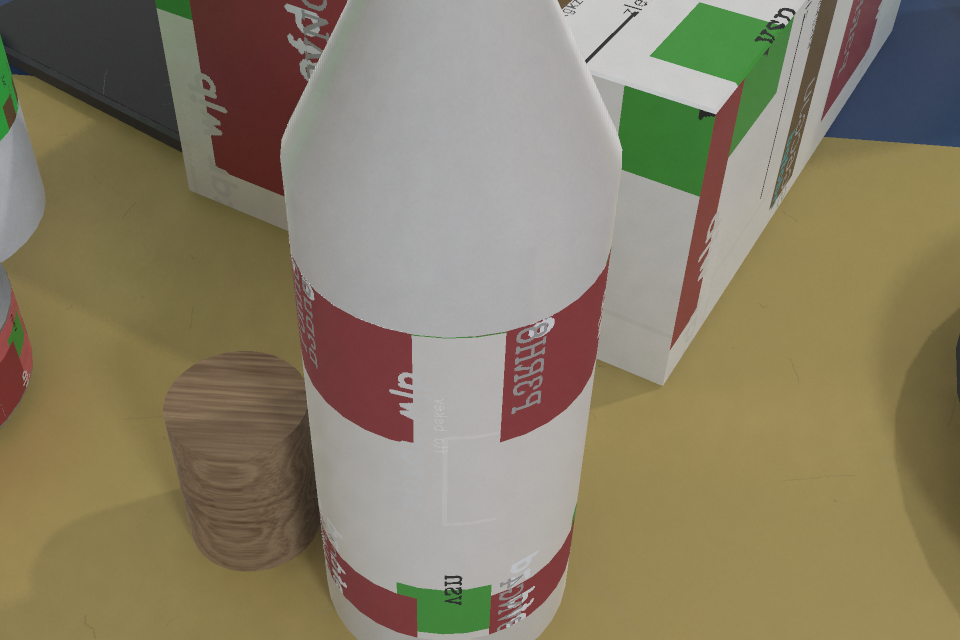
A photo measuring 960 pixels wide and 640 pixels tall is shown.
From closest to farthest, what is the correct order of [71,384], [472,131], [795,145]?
[472,131]
[71,384]
[795,145]

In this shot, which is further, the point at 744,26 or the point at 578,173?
the point at 744,26

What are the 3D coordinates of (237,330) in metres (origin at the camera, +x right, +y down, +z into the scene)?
(-0.078, 0.003, 0.370)

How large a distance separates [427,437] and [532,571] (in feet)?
0.20

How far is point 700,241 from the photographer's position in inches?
12.89

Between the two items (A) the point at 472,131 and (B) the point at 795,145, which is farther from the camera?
(B) the point at 795,145

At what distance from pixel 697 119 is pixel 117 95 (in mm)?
256

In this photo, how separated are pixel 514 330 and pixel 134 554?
0.499 ft

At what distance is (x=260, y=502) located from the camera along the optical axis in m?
0.29

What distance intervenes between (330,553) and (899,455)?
171mm

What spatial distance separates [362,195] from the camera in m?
0.19

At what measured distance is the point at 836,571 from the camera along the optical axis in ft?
1.01

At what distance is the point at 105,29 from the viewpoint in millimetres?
488

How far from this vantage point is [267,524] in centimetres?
29.2

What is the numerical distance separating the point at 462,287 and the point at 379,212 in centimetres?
1.9

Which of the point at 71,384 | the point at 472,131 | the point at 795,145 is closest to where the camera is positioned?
the point at 472,131

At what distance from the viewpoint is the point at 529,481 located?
0.791 ft

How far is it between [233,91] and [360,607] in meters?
0.18

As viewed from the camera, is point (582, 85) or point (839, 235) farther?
point (839, 235)

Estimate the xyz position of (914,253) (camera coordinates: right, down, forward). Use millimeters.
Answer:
(153, -23, 407)

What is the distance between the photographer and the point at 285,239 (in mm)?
404

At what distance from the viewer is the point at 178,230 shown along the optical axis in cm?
40.6

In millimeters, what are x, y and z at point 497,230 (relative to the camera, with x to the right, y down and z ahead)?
(3, -15, 192)
